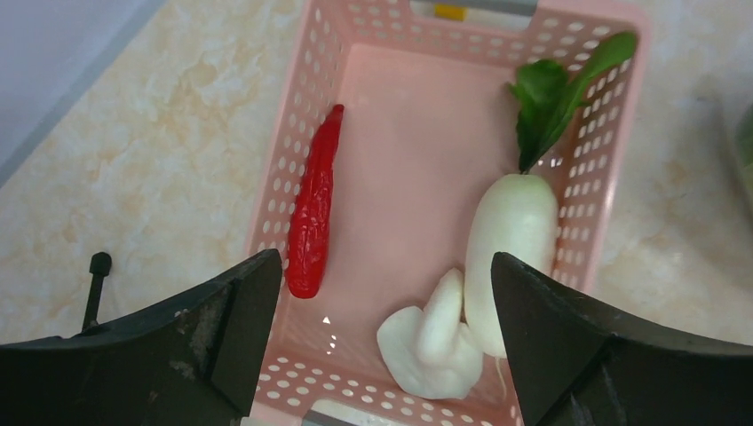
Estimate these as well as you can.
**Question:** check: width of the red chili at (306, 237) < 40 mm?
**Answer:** yes

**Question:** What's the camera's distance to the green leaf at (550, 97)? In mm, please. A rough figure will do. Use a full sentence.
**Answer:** In camera coordinates, the green leaf at (550, 97) has a depth of 273 mm.

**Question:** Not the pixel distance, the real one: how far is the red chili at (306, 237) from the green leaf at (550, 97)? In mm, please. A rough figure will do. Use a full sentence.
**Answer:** From the red chili at (306, 237) to the green leaf at (550, 97) it is 204 mm.

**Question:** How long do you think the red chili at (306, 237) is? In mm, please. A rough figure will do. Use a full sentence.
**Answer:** The overall length of the red chili at (306, 237) works out to 137 mm.

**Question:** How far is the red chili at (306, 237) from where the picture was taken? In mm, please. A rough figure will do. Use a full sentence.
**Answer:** Measured from the camera, the red chili at (306, 237) is 289 mm away.

